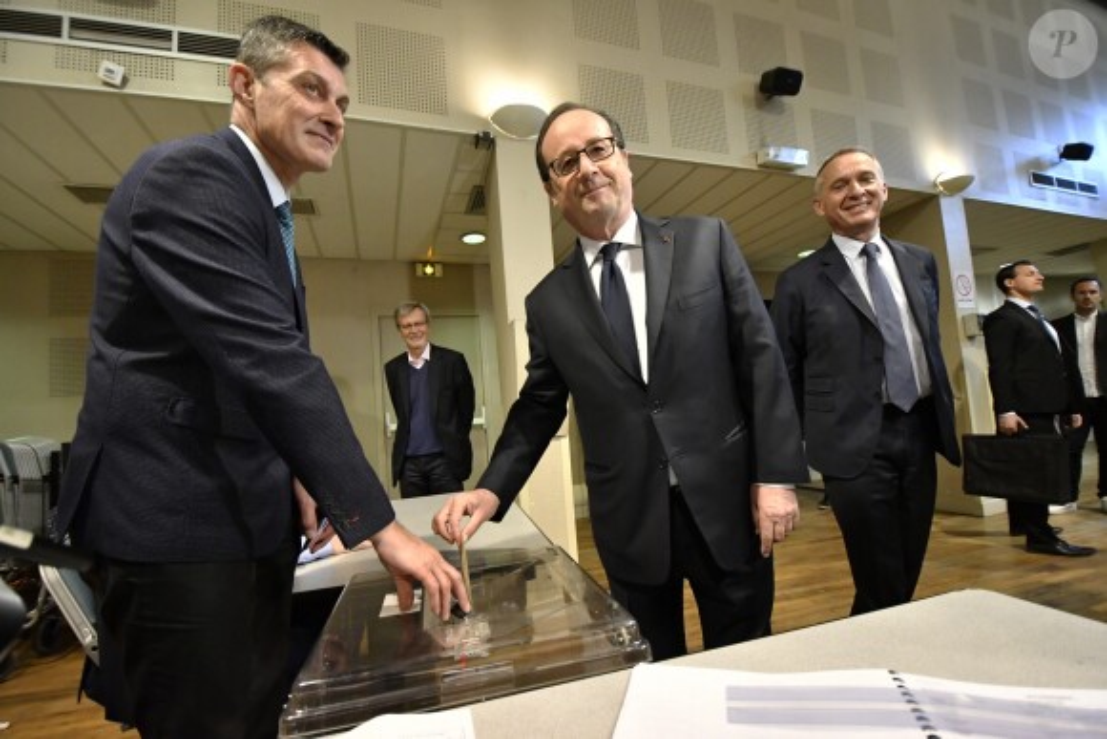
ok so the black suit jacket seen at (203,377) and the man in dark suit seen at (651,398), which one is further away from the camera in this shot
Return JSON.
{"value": "man in dark suit"}

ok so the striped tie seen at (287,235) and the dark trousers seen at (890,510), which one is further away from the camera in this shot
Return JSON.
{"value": "dark trousers"}

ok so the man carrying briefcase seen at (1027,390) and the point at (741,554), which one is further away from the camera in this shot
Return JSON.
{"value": "man carrying briefcase seen at (1027,390)"}

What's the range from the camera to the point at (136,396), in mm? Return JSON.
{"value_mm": 955}

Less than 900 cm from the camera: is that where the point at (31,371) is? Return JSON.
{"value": true}

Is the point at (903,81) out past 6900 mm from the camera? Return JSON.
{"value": false}

